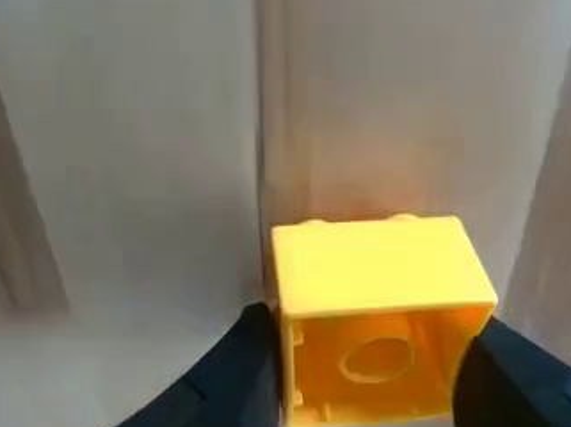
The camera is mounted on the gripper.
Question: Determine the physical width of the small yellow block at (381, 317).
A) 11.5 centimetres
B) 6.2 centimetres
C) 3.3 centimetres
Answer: C)

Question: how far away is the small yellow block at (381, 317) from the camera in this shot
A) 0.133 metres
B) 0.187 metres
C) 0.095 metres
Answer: C)

